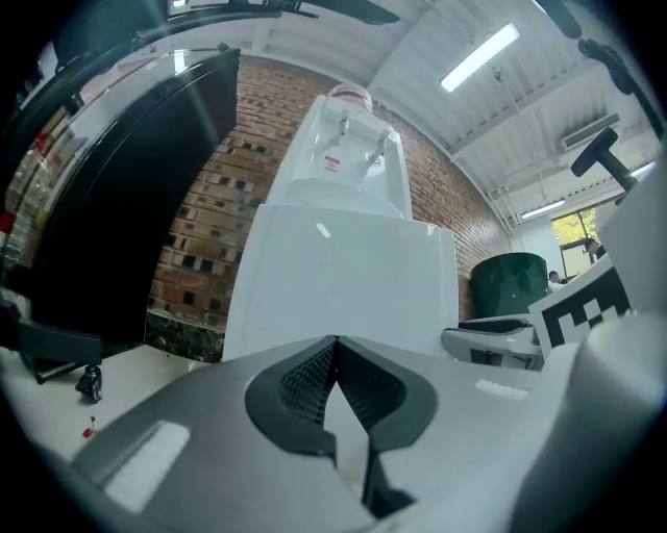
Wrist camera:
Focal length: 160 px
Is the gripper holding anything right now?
No, nothing appears to be held
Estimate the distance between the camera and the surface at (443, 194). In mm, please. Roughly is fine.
1313mm
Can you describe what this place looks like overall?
It is an indoor space seen through a fisheye lens, with a white water dispenser standing in the middle against a wall. A dark cabinet-like object is on the left, and a dark green rounded object and a window are off to the right. The ceiling is white with long bright lights.
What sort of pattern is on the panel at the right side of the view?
Black and white squares, like a fiducial marker
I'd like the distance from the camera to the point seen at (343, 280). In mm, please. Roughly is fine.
179mm
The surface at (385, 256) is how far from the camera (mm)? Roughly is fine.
197mm
